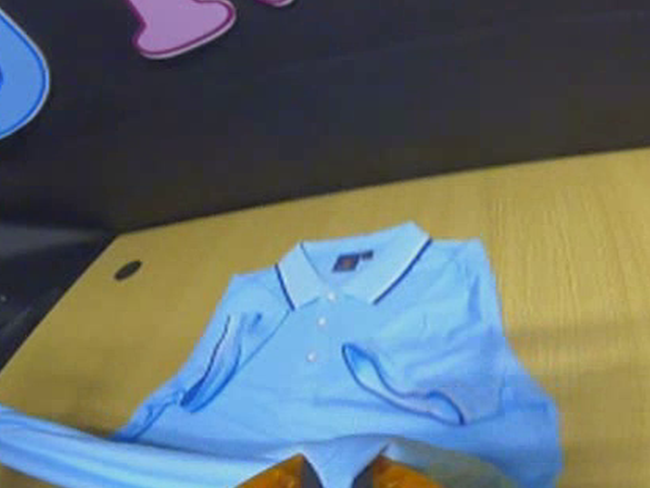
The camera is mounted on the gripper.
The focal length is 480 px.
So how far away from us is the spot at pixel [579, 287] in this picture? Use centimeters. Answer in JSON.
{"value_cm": 39.0}
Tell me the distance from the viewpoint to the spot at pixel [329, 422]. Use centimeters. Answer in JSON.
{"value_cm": 37.1}
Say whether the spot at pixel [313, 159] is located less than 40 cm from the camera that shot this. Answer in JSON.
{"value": false}
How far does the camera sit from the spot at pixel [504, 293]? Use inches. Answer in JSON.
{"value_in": 16.7}
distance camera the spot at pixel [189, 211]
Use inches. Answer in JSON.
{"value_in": 29.3}
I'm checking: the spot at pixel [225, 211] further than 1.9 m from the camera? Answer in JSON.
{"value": false}
